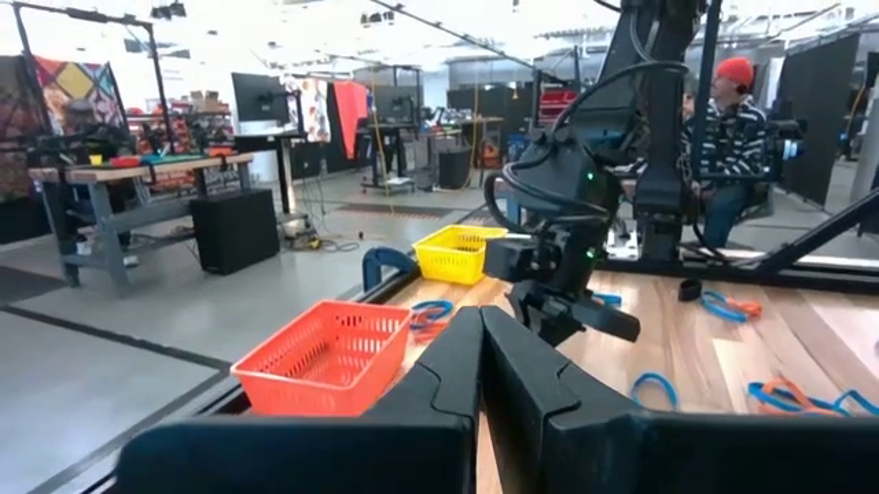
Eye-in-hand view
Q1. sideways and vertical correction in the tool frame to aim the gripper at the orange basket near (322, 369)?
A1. 0.135 m left, 0.216 m down

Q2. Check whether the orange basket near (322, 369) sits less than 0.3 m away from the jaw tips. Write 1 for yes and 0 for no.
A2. 0

